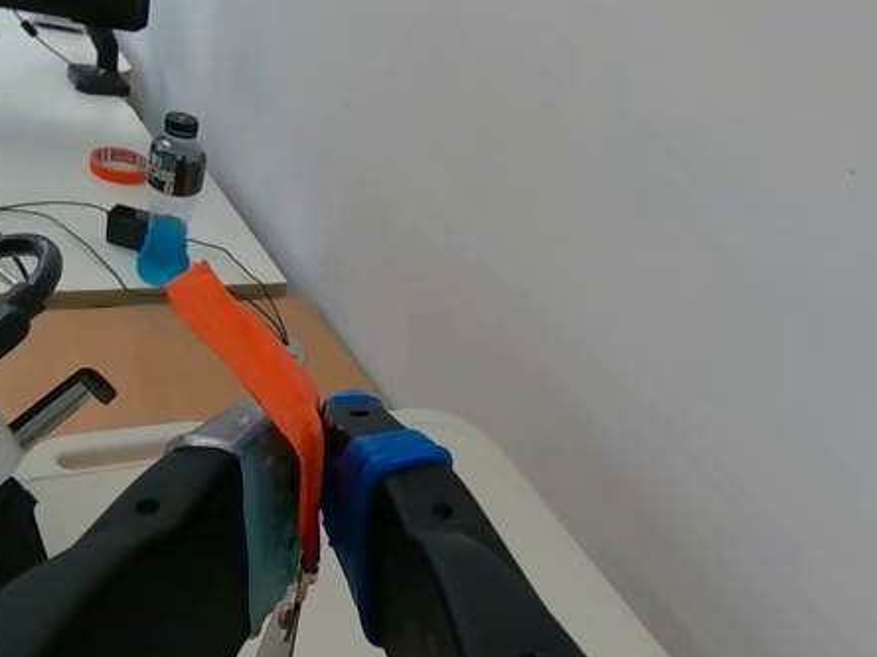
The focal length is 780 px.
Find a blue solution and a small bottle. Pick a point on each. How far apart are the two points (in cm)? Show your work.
Blue solution: pixel (164, 255), depth: about 100.7 cm
Small bottle: pixel (176, 156), depth: about 91.0 cm
Offset in the image plane: about 10.7 cm
Depth offset = 100.7 - 91.0 = 9.7 cm
Total distance = sqrt(offset in the image plane^2 + depth offset^2) = sqrt(10.7^2 + 9.7^2) = 14.4 cm
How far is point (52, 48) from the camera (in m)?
1.507
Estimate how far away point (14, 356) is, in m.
0.849
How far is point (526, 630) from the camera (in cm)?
7.1
